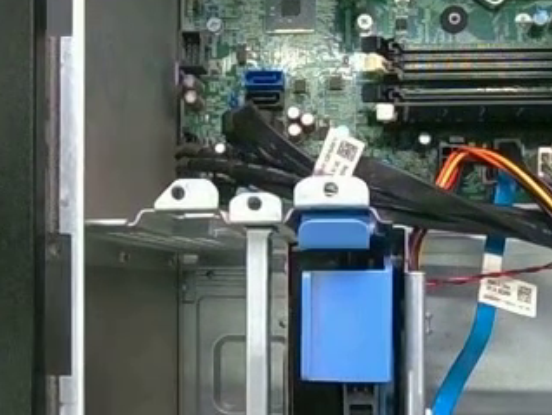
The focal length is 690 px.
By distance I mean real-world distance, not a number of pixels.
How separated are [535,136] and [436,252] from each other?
0.07 meters

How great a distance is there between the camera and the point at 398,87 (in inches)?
11.90

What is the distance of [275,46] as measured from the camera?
0.32 meters

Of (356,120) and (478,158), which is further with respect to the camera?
(356,120)

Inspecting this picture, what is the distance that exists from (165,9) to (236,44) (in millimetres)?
36

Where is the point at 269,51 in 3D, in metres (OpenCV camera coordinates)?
(-0.002, -0.069, 0.319)

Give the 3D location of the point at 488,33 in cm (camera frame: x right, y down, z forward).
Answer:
(9.4, -7.6, 30.5)

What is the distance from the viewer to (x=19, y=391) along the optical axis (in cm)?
15.2

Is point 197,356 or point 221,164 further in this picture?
point 197,356

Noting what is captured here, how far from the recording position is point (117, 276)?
240 mm

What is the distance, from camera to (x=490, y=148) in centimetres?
29.3

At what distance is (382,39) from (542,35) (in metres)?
0.07

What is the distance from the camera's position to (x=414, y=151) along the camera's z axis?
302mm

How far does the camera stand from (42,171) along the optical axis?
0.527 feet

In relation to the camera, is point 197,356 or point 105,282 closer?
point 105,282

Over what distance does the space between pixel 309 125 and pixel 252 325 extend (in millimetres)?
154

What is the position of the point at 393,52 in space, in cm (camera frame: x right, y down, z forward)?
(5.0, -6.5, 29.8)

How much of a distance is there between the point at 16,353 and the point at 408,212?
0.454ft

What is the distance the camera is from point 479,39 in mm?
305

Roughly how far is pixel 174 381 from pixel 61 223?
0.550 feet

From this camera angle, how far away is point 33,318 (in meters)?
0.15

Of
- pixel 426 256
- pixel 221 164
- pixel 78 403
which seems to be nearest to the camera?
pixel 78 403

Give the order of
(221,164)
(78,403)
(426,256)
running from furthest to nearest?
(426,256) > (221,164) > (78,403)
